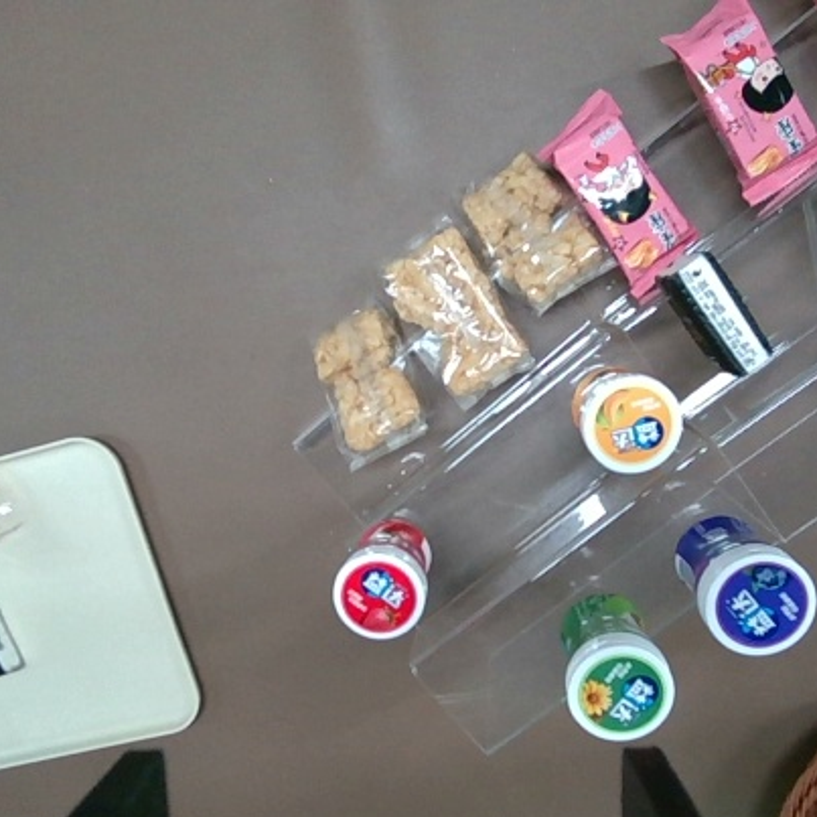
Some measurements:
| hand lateral shift for the blue canister @ <755, 592> | Right 16.0 cm. |
| the blue canister @ <755, 592> distance along gripper axis | 23.1 cm. |
